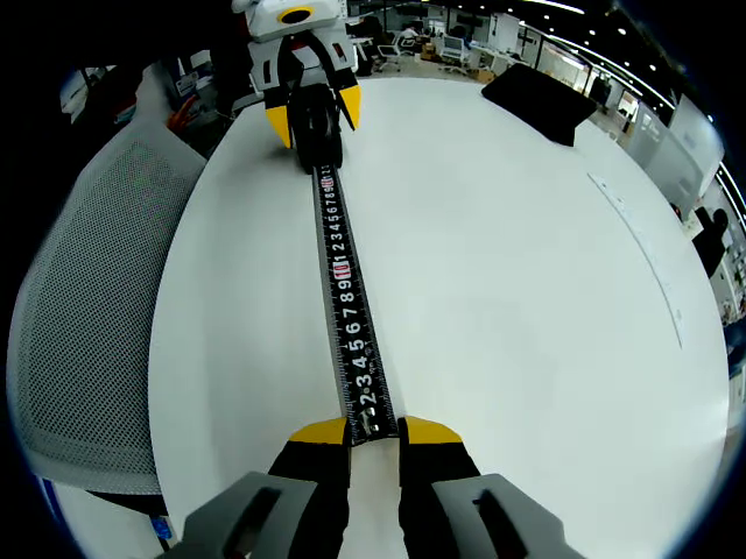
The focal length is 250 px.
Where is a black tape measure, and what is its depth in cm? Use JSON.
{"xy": [358, 367], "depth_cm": 12.8}
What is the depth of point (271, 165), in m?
0.243
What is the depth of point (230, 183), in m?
0.237
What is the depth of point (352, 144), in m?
0.237
